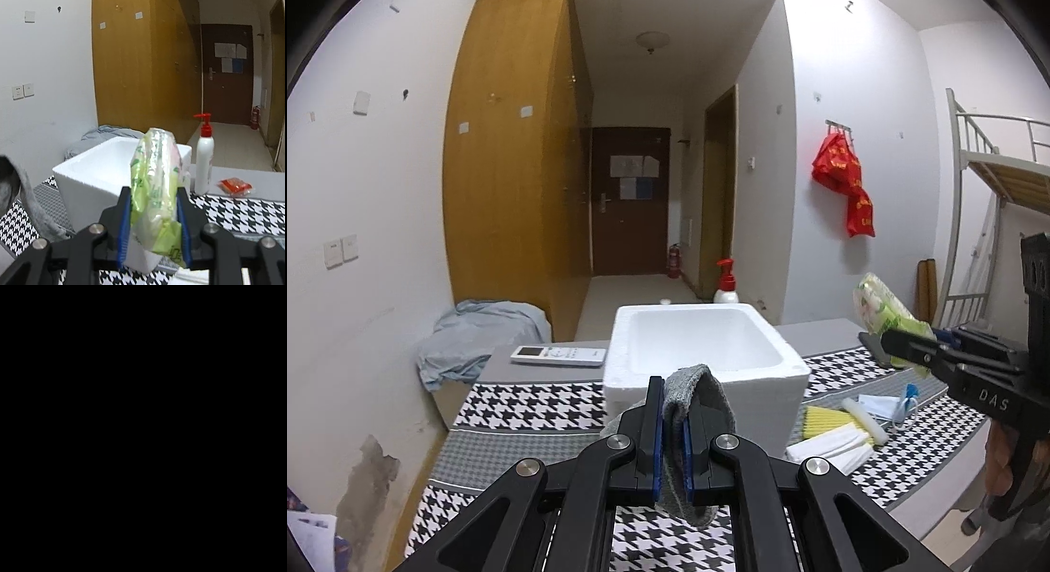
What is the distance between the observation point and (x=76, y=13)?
1.292 metres

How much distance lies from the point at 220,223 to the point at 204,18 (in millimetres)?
3963

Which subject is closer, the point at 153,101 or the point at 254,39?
the point at 153,101

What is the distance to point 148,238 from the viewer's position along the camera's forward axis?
9.6 cm

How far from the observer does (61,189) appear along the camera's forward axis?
0.929 ft

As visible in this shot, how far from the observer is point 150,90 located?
4.894ft

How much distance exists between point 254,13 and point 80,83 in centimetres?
349.7

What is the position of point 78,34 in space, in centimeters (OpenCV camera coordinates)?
(-55.9, -91.9, 138.7)

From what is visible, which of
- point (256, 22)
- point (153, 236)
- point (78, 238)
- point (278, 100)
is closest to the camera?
point (78, 238)

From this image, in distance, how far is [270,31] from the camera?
6.583 ft

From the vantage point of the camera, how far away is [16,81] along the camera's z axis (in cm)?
99.5

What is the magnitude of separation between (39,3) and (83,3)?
1.630 feet

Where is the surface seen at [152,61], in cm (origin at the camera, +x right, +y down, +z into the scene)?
(7.1, -63.6, 142.0)

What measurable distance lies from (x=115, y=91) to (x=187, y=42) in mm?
1471

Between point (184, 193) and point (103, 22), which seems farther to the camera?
point (103, 22)

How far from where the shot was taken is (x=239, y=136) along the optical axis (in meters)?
2.948

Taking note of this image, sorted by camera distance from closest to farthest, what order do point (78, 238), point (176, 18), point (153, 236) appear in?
point (78, 238)
point (153, 236)
point (176, 18)

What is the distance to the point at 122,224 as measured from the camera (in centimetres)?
8.4

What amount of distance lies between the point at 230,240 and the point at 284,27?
281.8cm

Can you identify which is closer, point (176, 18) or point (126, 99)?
point (126, 99)

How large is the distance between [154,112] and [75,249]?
1.551m

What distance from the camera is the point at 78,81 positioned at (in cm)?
151.0

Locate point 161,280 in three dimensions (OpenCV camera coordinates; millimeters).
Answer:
(26, 218, 245)
